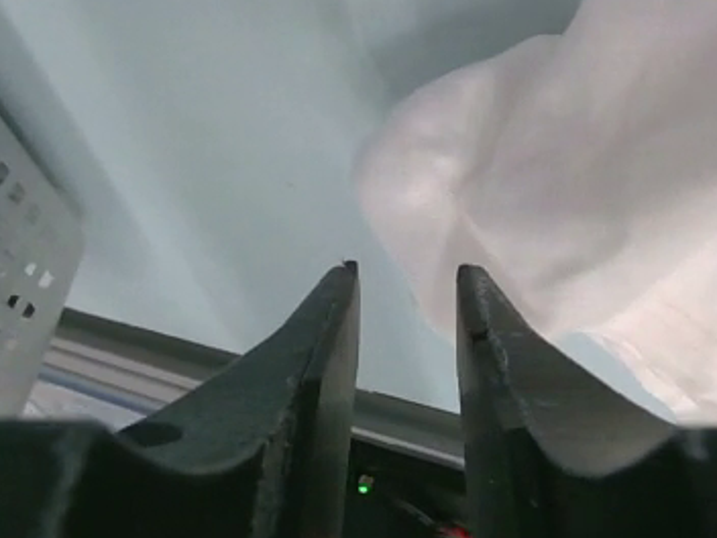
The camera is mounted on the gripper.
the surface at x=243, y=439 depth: 7.4 centimeters
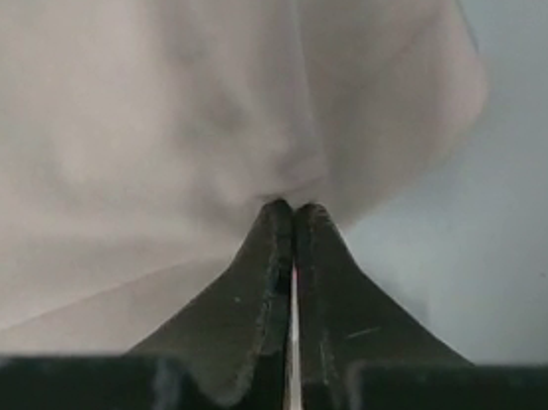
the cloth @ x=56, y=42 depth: 12.9 centimeters
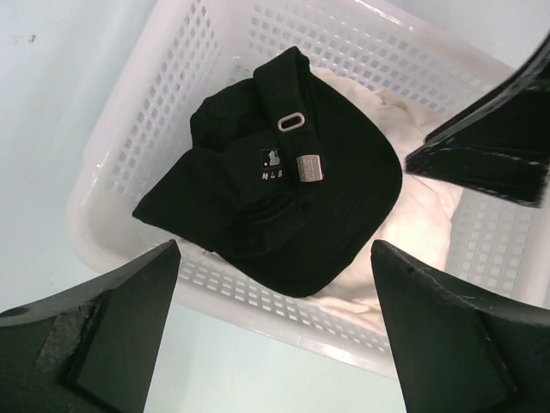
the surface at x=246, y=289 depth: 25.3 centimeters
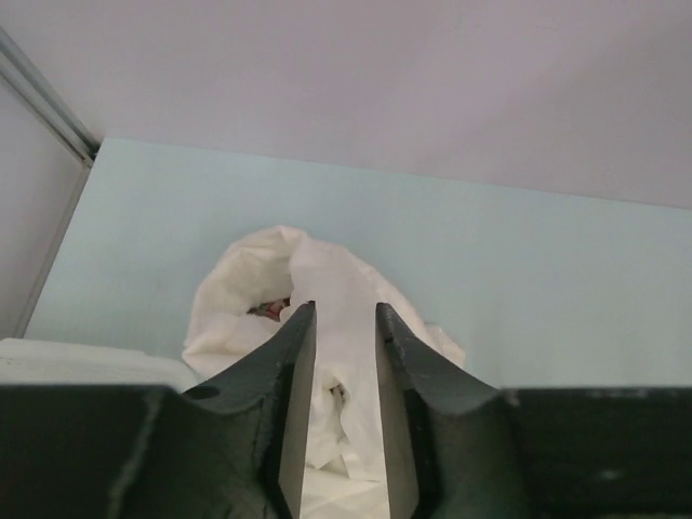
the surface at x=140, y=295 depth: 53.7 centimeters
